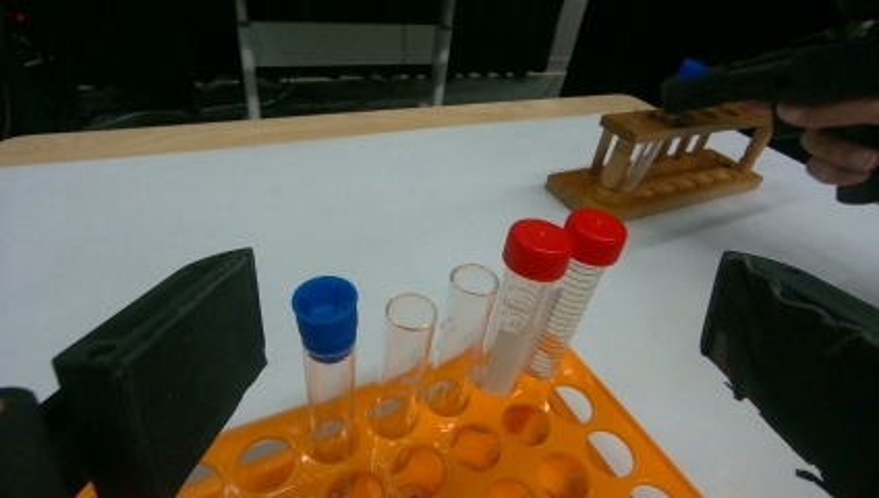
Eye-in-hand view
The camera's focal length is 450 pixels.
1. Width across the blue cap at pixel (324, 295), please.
Something like 1.5 cm.
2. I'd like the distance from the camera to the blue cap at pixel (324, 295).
11.6 cm.
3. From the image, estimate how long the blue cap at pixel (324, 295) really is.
2.2 cm or so.
